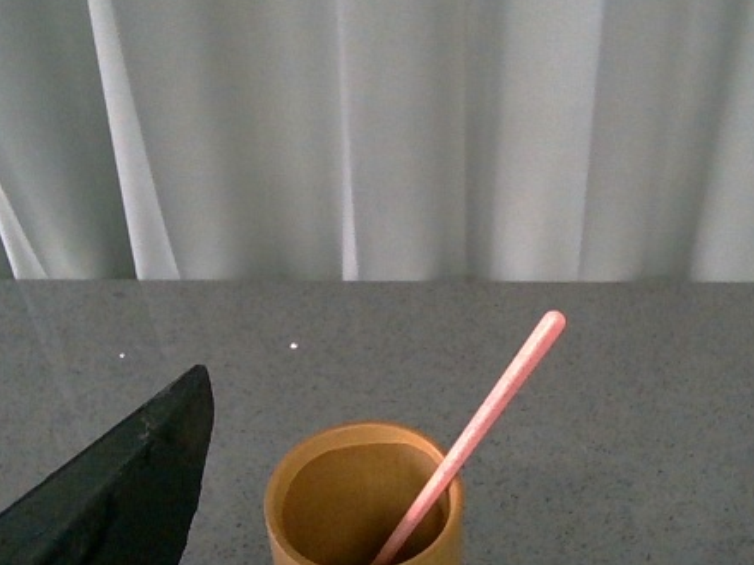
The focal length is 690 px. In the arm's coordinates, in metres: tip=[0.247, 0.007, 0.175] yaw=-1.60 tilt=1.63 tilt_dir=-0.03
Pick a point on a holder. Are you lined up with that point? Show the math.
Holder: pixel (364, 540)
Where the gripper would land, going straight down: below the picture
Error right in the picture: about -0.043 m
Error up in the picture: about 0.149 m
Picture right, in the arm's axes = (cos(yaw), sin(yaw)) = (cos(-1.60), sin(-1.60)) = (-0.029, -1.000)
Picture up, in the arm's axes = (-sin(yaw), cos(yaw)) = (1.000, -0.029)
Move = error right * picture right + error up * picture up = -0.043 * (-0.029, -1.000) + 0.149 * (1.000, -0.029) = (0.150, 0.039) m
New position = tip + move = (0.247, 0.007) + (0.150, 0.039) = (0.397, 0.046) m
Distance to move = sqrt(0.150^2 + 0.039^2) = 0.155 m
Lined up (within 0.02 m)? 0.155 >= 0.02, so no
